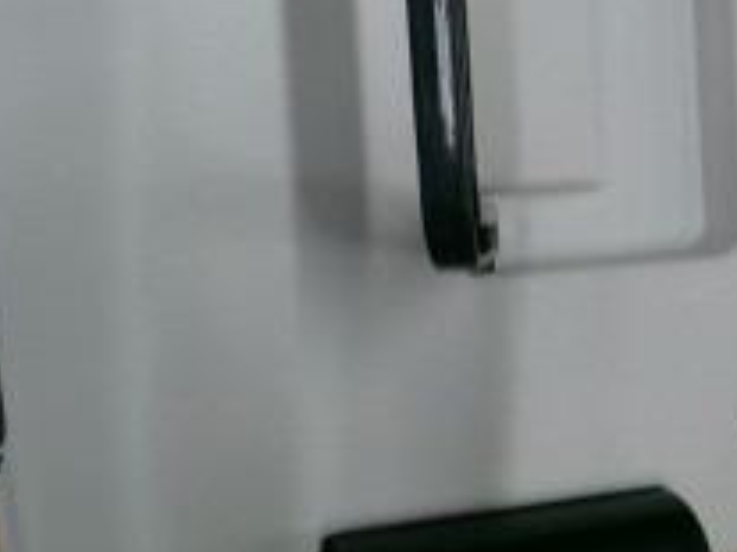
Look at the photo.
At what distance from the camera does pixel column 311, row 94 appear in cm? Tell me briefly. Relative to the camera, pixel column 311, row 94 sits at a depth of 13.2 centimeters.
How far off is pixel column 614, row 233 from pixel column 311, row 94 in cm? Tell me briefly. The 3D distance between pixel column 311, row 94 and pixel column 614, row 233 comes to 6.4 centimeters.
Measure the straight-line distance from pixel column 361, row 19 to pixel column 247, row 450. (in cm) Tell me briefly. Pixel column 361, row 19 and pixel column 247, row 450 are 7.7 centimeters apart.
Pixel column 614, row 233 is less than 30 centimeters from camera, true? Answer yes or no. Yes
